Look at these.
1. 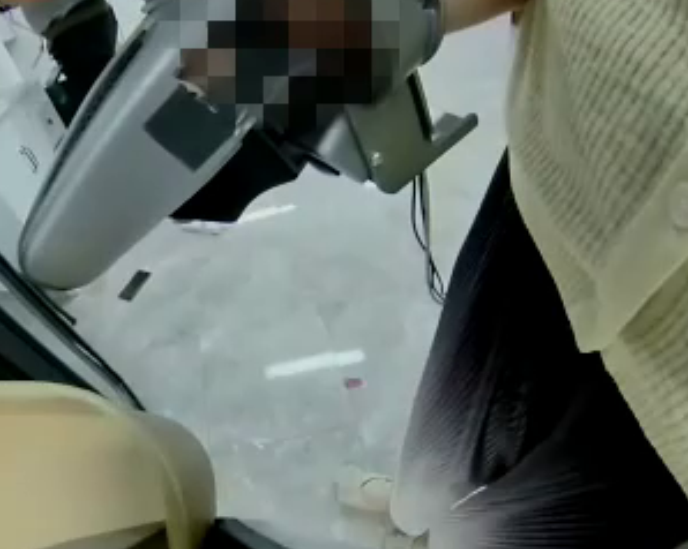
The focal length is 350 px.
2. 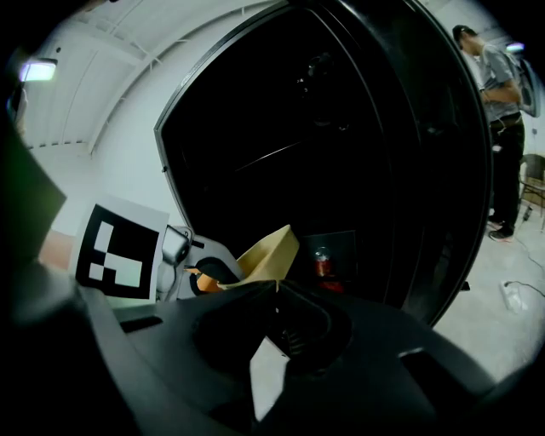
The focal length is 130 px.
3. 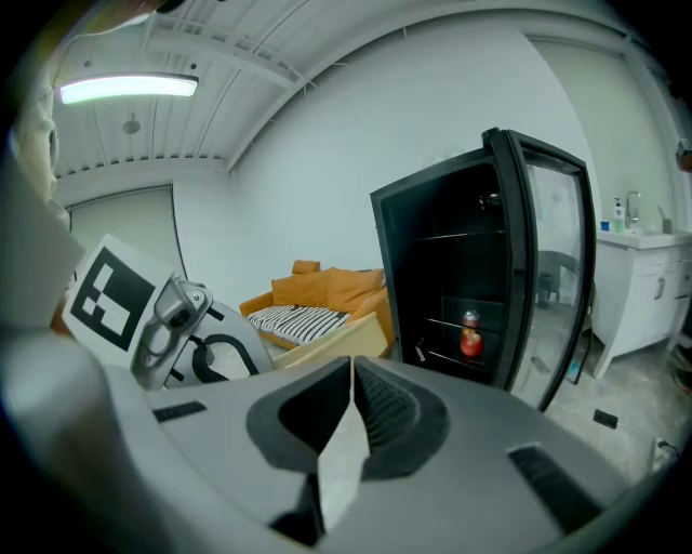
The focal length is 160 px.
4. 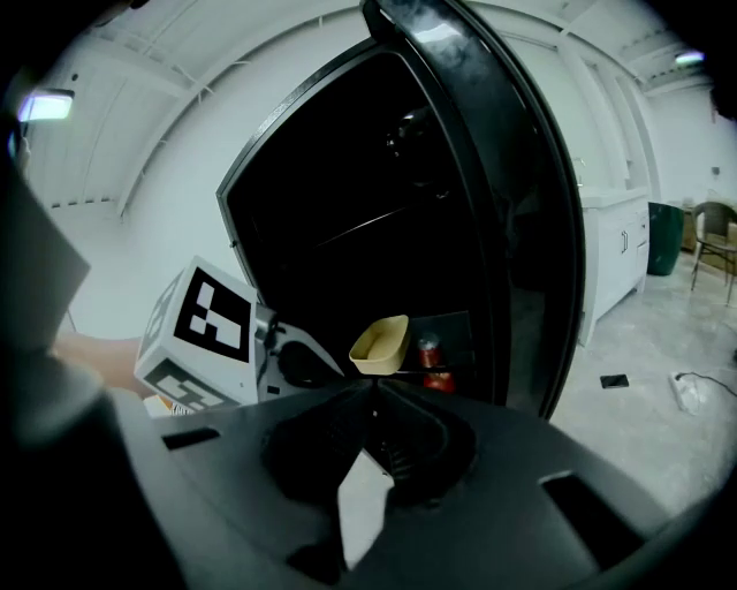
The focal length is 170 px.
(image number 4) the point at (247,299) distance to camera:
0.123 m
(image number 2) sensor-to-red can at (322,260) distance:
0.357 m
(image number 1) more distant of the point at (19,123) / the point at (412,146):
the point at (19,123)
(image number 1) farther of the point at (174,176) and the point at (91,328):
the point at (91,328)
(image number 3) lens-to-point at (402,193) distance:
0.392 m
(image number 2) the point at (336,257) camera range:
0.428 m
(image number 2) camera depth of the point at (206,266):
0.136 m
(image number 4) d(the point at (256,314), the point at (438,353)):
0.401 m
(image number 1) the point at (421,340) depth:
1.068 m
